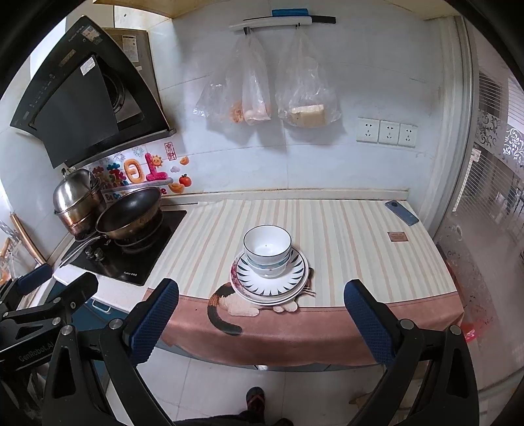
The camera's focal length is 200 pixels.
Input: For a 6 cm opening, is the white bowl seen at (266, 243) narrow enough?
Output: no
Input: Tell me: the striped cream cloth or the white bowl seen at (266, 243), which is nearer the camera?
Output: The white bowl is in front.
